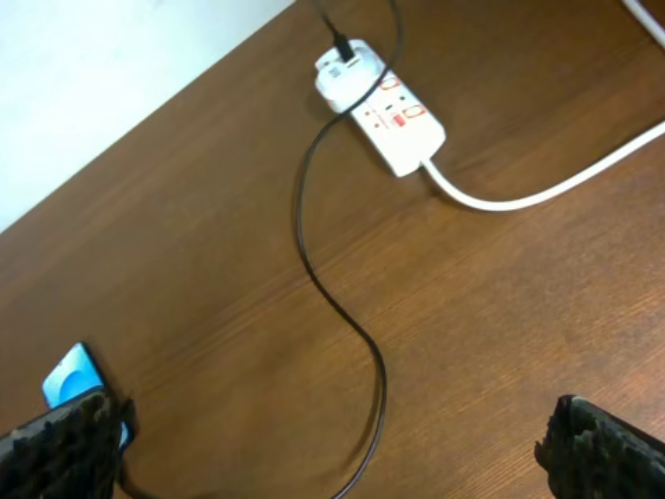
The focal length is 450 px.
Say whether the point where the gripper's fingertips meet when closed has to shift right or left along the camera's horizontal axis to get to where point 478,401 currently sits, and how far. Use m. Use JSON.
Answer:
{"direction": "right", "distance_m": 0.117}

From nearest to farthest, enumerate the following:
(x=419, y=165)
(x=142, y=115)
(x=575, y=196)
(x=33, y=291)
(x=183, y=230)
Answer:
(x=575, y=196)
(x=419, y=165)
(x=183, y=230)
(x=33, y=291)
(x=142, y=115)

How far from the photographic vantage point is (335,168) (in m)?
0.516

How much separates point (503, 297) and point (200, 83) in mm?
550

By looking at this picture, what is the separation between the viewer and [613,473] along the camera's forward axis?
7.3 centimetres

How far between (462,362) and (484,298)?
0.059m

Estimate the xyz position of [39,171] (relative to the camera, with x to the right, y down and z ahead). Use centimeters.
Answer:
(-45.3, -12.1, 69.7)

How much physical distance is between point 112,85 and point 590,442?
28.76 inches

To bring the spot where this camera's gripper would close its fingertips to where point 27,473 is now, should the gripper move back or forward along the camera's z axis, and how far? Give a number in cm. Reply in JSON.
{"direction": "back", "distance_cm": 2.7}

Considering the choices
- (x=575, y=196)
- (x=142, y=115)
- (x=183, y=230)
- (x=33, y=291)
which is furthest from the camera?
(x=142, y=115)

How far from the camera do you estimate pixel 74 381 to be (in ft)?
1.747

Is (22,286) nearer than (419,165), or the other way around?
(419,165)

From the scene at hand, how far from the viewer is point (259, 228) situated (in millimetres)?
527

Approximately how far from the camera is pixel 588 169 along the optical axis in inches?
15.52

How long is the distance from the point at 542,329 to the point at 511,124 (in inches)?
8.25

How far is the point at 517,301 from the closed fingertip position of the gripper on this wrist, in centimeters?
32.4

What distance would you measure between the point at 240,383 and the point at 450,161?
0.311m

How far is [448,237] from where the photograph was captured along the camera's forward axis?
427mm

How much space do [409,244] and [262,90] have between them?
13.07 inches

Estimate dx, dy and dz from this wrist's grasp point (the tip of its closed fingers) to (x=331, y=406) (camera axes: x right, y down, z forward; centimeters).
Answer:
(-0.1, 10.8, 31.3)

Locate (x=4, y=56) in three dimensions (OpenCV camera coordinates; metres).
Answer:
(-0.414, -0.244, 0.569)

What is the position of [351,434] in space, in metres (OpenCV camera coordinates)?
(0.016, 0.161, 0.391)

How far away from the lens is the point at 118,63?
2.073ft

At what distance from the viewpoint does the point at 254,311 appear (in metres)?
0.484

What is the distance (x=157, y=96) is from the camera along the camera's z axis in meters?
0.691

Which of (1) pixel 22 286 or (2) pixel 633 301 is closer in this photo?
(2) pixel 633 301

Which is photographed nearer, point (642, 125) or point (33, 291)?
point (642, 125)
